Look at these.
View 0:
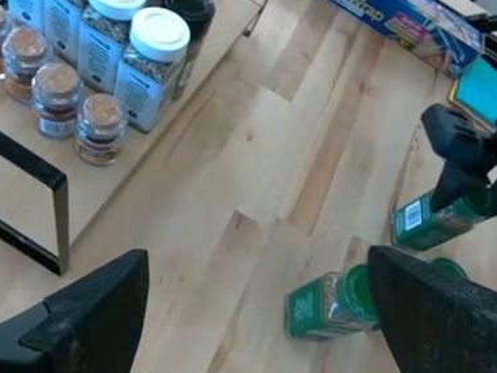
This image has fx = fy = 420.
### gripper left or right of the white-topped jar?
right

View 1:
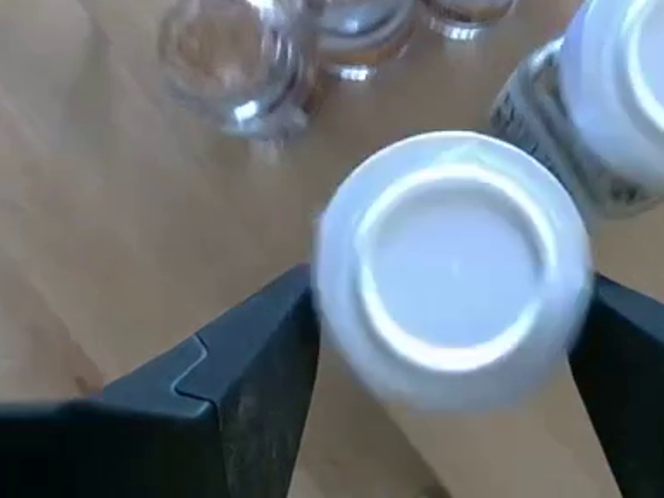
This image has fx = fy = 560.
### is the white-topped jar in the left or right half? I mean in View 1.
right

